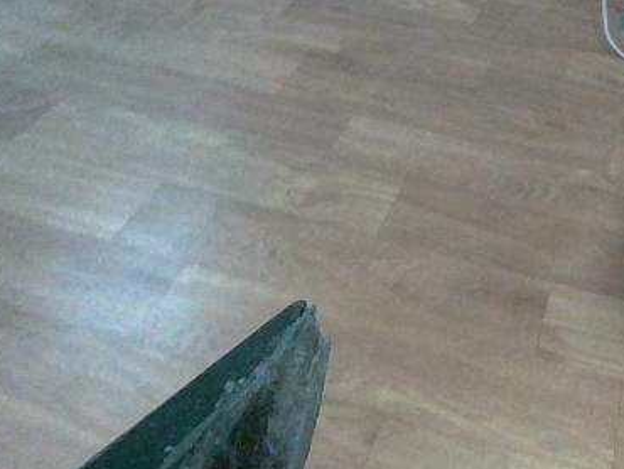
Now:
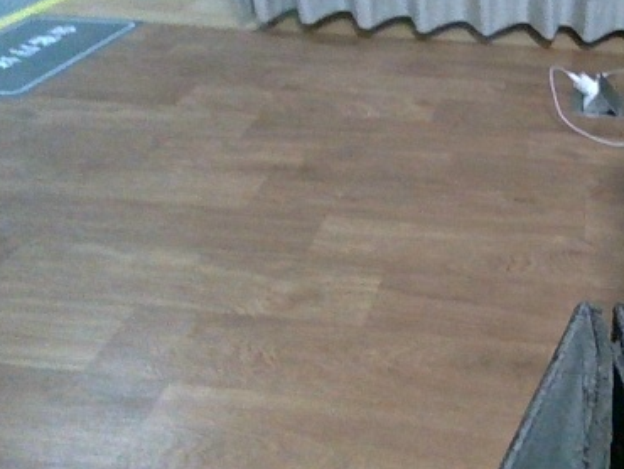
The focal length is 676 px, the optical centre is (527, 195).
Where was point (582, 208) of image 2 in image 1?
[612, 142]
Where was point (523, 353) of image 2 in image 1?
[526, 288]
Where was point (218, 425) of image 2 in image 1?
[228, 313]
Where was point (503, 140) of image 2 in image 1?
[544, 55]
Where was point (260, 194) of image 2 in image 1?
[293, 80]
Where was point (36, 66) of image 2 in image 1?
out of view
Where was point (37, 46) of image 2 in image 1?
out of view
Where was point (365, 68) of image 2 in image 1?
out of view
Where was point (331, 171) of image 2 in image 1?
[366, 64]
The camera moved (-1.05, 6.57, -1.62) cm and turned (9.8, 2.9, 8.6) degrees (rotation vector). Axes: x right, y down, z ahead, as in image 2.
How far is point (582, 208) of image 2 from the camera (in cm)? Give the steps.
Match in image 1: (612, 142)
Lens distortion: small
With the camera's turn undone = (612, 142) rotated by (-9.8, -2.9, -8.6) degrees = (577, 248)
Disparity in y = 248 − 208 = 40 px
Pixels from centre = 248 − 195 = 53 px
Depth = (focal length × move down − pixels from centre × move ahead) ÷ disparity = (676 × 6.57 − 53 × (-1.62)) ÷ 40 = (4441.32 − (-85.86)) ÷ 40 = 4527.18 ÷ 40 = 113.2 cm
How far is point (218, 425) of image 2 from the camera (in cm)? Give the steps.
Match in image 1: (228, 313)
Lens distortion: small
With the camera's turn undone = (228, 313) rotated by (-9.8, -2.9, -8.6) degrees = (201, 492)
Disparity in y = 492 − 425 = 67 px
Pixels from centre = 492 − 195 = 297 px
Depth = (focal length × move down − pixels from centre × move ahead) ÷ disparity = (676 × 6.57 − 297 × (-1.62)) ÷ 67 = (4441.32 − (-481.14)) ÷ 67 = 4922.46 ÷ 67 = 73.5 cm
